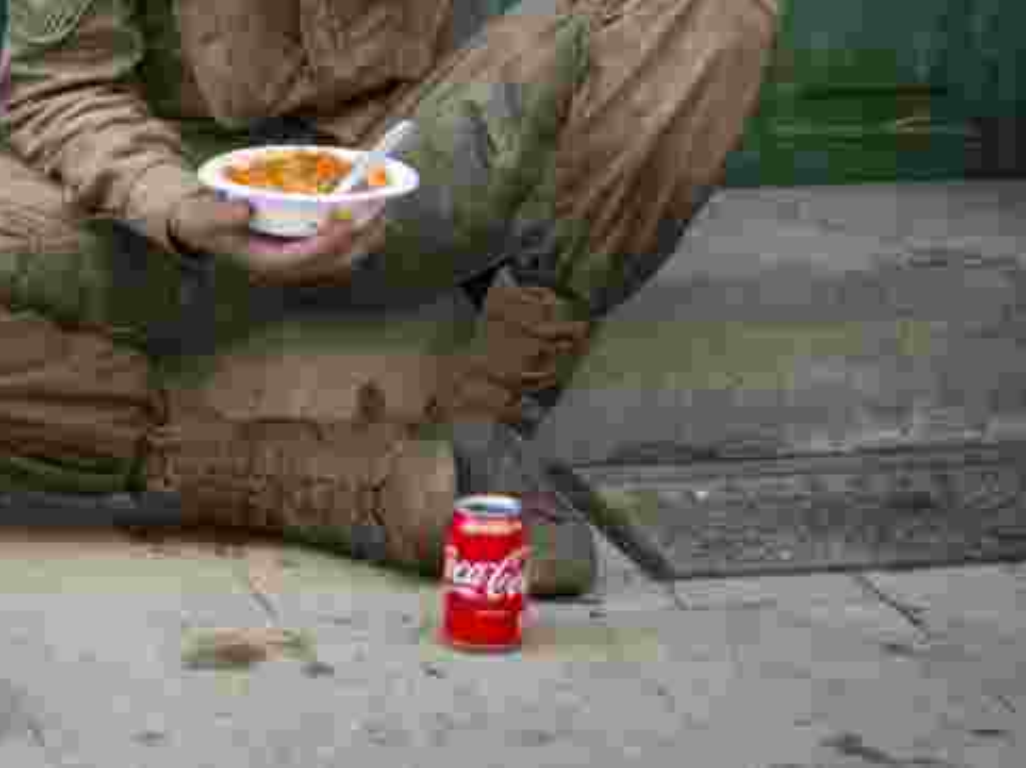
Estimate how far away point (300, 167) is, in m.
5.578
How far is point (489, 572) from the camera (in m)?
5.473
